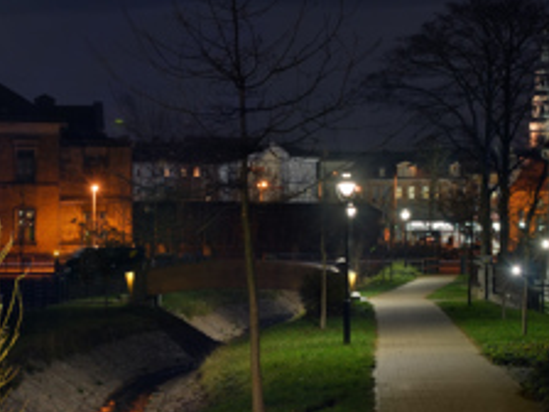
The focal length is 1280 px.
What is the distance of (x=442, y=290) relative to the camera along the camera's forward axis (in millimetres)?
54362

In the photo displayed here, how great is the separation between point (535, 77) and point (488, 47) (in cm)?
224

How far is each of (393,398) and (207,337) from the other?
25723 millimetres

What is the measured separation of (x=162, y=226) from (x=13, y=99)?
25.5 m

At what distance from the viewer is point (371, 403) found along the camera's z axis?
18.5 meters

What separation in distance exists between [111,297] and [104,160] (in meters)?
27.4

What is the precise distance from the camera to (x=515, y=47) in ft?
160

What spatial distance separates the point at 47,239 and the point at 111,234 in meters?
15.9

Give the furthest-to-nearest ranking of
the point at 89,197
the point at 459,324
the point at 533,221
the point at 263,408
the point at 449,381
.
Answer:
the point at 89,197 → the point at 533,221 → the point at 459,324 → the point at 449,381 → the point at 263,408

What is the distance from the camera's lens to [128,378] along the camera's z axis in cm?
3419

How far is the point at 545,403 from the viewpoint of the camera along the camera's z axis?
17639 millimetres

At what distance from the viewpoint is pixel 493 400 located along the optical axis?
18449mm

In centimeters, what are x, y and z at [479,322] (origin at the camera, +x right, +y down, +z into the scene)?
(544, 310, 3427)

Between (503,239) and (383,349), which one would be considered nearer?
(383,349)

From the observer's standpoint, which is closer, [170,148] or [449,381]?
[449,381]

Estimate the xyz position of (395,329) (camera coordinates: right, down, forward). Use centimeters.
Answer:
(313, 320, 3317)

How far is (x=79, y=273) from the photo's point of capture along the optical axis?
43916 mm

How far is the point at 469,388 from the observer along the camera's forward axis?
20.0 m

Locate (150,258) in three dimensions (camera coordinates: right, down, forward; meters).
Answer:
(-4.63, 1.97, 47.83)

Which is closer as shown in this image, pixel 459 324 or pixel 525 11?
pixel 459 324

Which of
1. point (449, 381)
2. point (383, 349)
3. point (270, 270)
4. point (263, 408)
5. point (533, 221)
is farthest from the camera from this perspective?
point (533, 221)

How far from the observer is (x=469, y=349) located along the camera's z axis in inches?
1062

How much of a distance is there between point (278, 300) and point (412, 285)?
8.06 m
